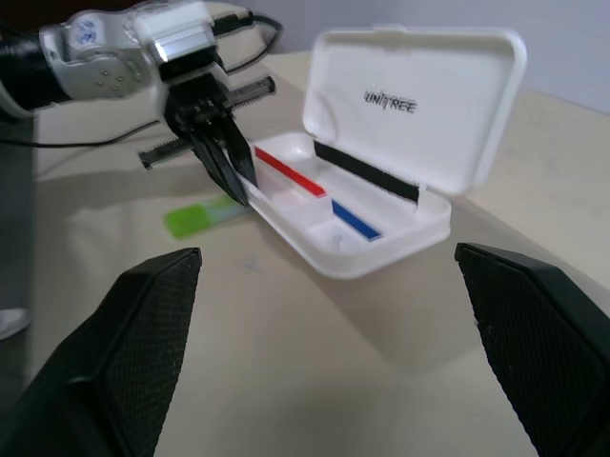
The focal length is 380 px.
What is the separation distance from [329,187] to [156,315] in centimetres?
27.0

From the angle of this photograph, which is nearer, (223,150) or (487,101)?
(487,101)

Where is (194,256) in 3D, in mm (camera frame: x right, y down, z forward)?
(-28, 8, 98)

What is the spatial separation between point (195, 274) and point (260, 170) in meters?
0.251

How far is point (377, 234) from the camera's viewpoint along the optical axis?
263 mm

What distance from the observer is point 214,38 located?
0.249 metres

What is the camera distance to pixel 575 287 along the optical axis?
0.225 ft

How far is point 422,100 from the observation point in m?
0.258

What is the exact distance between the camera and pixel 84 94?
0.318 meters

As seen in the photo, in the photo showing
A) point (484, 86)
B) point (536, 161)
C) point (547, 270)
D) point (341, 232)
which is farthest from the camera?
point (536, 161)

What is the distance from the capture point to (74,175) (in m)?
0.376

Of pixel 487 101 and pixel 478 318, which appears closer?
pixel 478 318

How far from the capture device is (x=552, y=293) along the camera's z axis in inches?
2.63

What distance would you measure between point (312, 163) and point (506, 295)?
29.9cm

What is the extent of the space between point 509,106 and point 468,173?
0.148 ft

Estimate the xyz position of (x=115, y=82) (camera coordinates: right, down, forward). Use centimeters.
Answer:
(-15.5, -12.2, 31.1)

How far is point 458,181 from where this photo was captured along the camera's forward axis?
0.803 feet

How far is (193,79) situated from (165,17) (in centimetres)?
4.4

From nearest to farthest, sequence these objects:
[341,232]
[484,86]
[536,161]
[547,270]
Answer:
[547,270], [484,86], [341,232], [536,161]

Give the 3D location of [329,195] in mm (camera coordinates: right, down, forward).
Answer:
(21, -24, 281)

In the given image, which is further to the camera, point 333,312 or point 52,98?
point 52,98

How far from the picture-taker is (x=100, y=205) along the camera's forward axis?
33.9 cm
